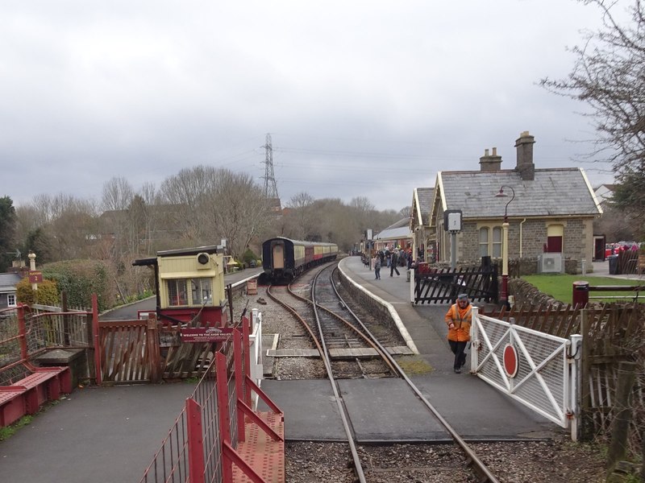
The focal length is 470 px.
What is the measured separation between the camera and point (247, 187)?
51906 mm

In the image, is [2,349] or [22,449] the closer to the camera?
[22,449]

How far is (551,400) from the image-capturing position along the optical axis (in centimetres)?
595

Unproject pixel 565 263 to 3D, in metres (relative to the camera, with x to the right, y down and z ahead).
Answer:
(11.04, 1.01, 21.34)

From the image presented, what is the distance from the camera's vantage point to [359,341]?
12453mm

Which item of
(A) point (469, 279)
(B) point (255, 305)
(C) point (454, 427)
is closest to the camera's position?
(C) point (454, 427)

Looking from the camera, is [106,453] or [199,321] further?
[199,321]

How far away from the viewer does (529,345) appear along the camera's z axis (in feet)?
22.0

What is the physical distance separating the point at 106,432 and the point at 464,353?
632cm

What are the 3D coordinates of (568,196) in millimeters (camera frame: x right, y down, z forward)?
(11920, -2205, 22734)

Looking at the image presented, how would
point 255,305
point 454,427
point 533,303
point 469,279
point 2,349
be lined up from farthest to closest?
point 255,305 → point 469,279 → point 533,303 → point 2,349 → point 454,427

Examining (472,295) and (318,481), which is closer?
(318,481)

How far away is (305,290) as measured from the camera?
2859cm

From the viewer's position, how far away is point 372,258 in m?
41.6

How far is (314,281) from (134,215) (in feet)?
65.3

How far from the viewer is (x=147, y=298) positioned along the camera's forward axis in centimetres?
2359

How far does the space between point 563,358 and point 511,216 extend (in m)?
17.3

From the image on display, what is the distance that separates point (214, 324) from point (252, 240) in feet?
156

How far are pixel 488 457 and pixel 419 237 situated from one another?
99.4ft

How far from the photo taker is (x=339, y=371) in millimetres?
9383

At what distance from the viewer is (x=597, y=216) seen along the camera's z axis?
21.9 meters

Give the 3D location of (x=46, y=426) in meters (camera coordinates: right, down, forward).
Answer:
(-3.45, 2.31, 5.87)

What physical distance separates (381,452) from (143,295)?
2154 centimetres
